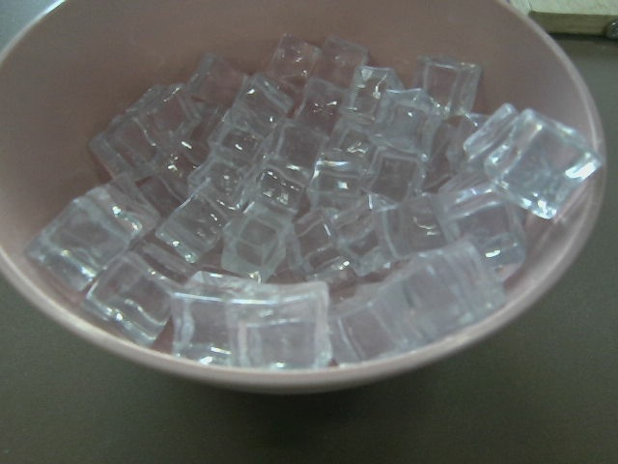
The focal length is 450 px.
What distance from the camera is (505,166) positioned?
0.147m

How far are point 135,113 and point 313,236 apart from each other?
0.095 metres

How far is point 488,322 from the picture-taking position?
112 mm

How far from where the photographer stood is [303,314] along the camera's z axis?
124 millimetres

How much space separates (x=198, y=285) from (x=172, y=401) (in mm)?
74

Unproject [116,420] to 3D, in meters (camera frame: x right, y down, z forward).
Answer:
(-0.077, 0.073, 0.178)

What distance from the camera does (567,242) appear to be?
0.126 meters

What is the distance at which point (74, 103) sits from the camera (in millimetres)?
180

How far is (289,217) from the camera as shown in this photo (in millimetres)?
190

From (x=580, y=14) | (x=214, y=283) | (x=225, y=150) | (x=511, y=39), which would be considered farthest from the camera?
(x=580, y=14)

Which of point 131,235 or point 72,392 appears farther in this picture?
point 72,392

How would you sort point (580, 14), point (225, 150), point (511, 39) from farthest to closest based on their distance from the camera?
point (580, 14) → point (225, 150) → point (511, 39)

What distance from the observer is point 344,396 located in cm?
18.5

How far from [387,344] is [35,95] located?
15.0 centimetres

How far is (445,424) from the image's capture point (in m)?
0.180

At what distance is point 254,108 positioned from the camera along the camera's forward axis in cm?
21.6

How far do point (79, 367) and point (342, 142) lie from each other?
149 millimetres

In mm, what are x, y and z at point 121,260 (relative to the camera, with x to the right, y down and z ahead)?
(-59, 8, 140)

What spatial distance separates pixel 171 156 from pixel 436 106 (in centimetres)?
12.0

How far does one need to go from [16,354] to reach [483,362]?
0.201 m

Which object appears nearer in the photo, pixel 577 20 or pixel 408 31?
pixel 408 31

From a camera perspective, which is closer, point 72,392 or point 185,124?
point 72,392

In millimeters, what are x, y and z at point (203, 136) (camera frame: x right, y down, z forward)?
(-50, -46, 212)
